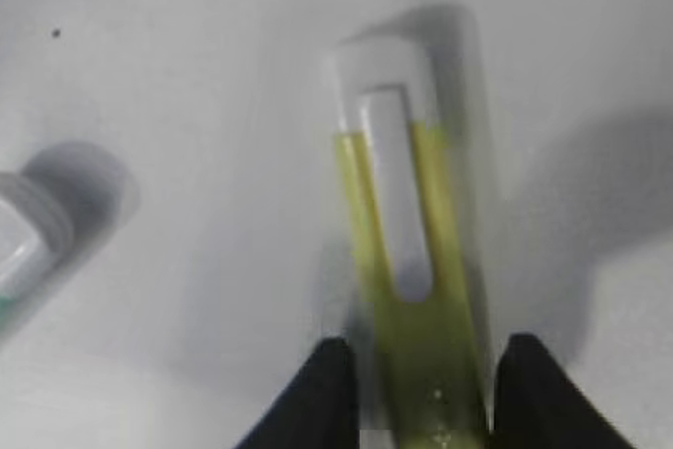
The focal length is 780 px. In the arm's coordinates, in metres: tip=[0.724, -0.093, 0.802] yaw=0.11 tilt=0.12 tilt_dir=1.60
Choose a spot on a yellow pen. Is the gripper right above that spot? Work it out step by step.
Yellow pen: pixel (421, 369)
Going straight down, the gripper lands at: (420, 359)
Error right in the picture ≈ 0.000 m
Error up in the picture ≈ 0.001 m
Picture right, in the arm's axes = (cos(yaw), sin(yaw)) = (cos(0.11), sin(0.11)) = (0.994, 0.110)
Picture up, in the arm's axes = (-sin(yaw), cos(yaw)) = (-0.110, 0.994)
Move = error right · picture right + error up · picture up = 0.000 · (0.994, 0.110) + 0.001 · (-0.110, 0.994) = (0.000, 0.001) m
New position = tip + move = (0.724, -0.093) + (0.000, 0.001) = (0.724, -0.092) m
Distance to move = √(0.000² + 0.001²) = 0.001 m
Lined up (within 0.02 m)? 0.001 < 0.02, so yes
